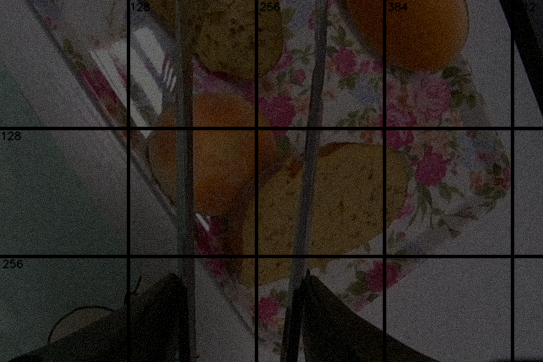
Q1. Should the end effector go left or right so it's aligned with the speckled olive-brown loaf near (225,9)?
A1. Left

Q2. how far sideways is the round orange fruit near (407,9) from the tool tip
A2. Right: 8.7 cm

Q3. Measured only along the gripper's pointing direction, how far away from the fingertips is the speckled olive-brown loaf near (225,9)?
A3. About 14.3 cm

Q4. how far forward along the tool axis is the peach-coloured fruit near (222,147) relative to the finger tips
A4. About 8.9 cm

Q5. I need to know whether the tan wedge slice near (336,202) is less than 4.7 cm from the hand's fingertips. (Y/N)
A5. N

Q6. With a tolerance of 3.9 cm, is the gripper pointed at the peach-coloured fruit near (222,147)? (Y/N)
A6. Y

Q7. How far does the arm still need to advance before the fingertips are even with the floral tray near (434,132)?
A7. About 16.0 cm

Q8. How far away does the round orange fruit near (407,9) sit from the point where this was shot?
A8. About 23.4 cm

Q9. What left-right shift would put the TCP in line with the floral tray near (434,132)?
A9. Right: 12.6 cm

